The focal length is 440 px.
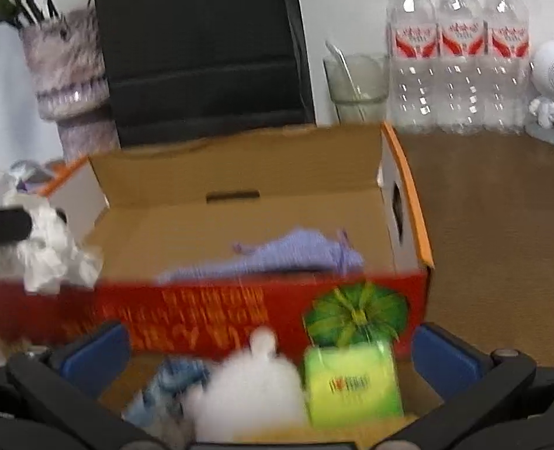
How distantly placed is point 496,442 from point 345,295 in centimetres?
17.2

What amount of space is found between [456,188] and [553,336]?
0.708 feet

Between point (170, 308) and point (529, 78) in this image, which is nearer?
point (170, 308)

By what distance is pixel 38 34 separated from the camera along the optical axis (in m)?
0.490

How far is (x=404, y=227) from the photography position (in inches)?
11.50

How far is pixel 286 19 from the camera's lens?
0.443 m

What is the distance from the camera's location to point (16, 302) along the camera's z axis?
0.877ft

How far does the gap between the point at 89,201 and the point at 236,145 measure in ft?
0.585

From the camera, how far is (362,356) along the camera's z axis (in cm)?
23.5

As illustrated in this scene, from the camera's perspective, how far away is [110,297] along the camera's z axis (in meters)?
0.247

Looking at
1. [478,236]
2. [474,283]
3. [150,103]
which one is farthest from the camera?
[150,103]

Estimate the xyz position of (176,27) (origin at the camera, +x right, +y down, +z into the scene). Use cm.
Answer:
(-12.1, -24.1, 48.0)

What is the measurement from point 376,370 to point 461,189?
0.880 ft

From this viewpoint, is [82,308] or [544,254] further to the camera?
[544,254]

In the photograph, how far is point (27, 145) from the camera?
29.56 inches

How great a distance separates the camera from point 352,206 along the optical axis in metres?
0.415

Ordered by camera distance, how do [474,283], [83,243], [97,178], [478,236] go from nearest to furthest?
1. [474,283]
2. [478,236]
3. [83,243]
4. [97,178]

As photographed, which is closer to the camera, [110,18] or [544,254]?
[544,254]

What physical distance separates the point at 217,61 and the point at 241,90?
0.047 meters

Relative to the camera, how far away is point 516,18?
0.443 metres

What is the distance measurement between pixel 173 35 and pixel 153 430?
446mm

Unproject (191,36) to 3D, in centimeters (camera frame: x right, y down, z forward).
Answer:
(-10.3, -22.7, 48.3)

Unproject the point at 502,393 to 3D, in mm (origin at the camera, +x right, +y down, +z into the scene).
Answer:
(43, 32, 70)
